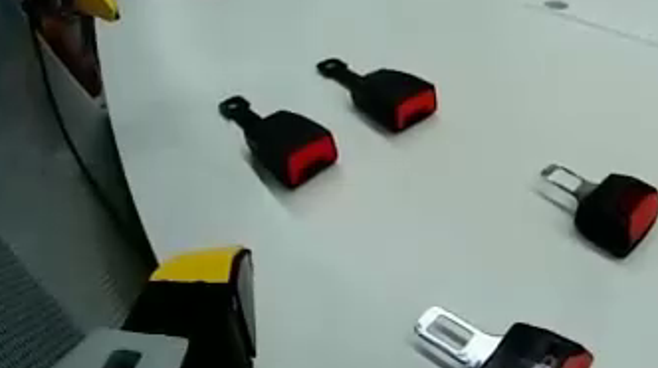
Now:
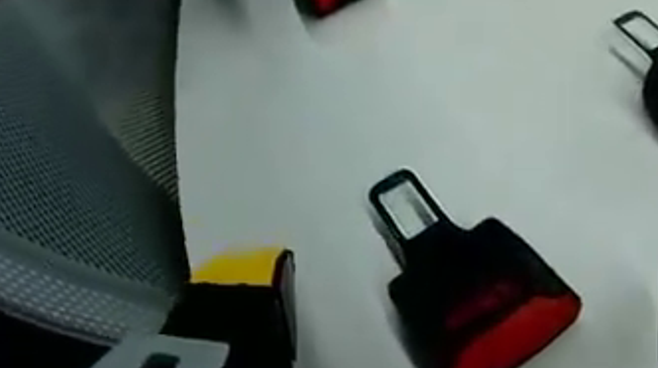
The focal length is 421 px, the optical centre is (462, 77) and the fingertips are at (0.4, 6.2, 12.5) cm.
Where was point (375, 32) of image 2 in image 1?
[342, 201]
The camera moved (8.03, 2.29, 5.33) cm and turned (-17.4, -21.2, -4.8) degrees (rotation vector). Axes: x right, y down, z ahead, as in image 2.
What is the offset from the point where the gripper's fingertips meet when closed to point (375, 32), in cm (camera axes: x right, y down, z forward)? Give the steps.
In image 1: (342, 201)
Lens distortion: small
Corrected for the turn = (342, 201) rotated by (17.4, 21.2, 4.8) degrees = (499, 63)
Disparity in x = 499 - 375 = 124 px
Pixels from centre = 499 - 462 = 37 px
Depth = (focal length * move right - pixels from centre * move ahead) / disparity = (421 * 8.03 - 37 * 5.33) / 124 = (3380.63 - 197.21) / 124 = 3183.42 / 124 = 25.7 cm
Right of the camera = (x - centre x) * depth / focal length = (375 - 462) * 25.7 / 421 = -5.3 cm
Down from the camera = (y - centre y) * depth / focal length = (32 - 77) * 25.7 / 421 = -2.7 cm
From the fingertips = (right, down, depth) - fingertips = (-5.3, -2.7, 25.7) - (0.4, 6.2, 12.5) = (-5.7, -8.9, 13.2) cm
Between the fingers? no
